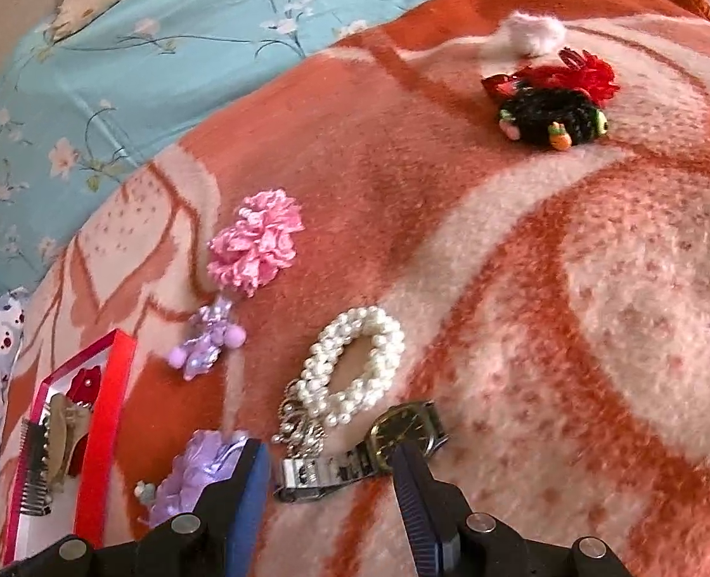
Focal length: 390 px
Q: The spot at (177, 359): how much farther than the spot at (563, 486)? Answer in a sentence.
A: Seen from the camera, the spot at (177, 359) lies further off than the spot at (563, 486) by about 17.1 centimeters.
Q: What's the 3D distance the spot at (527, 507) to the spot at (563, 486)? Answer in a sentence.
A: distance from the spot at (527, 507) to the spot at (563, 486) is roughly 1.5 centimeters
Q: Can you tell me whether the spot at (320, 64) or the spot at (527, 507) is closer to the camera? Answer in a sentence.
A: The nearer to the camera, of the spot at (320, 64) and the spot at (527, 507), is the spot at (527, 507).
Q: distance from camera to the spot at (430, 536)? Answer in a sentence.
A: The spot at (430, 536) lies at roughly 6.9 centimeters from the camera.
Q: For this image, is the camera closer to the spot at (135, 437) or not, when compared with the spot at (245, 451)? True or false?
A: False.
